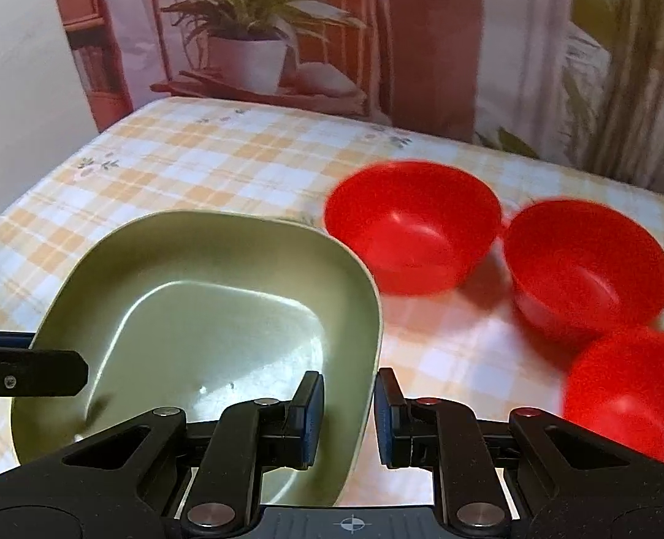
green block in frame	no
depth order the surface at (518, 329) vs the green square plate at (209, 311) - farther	the surface at (518, 329)
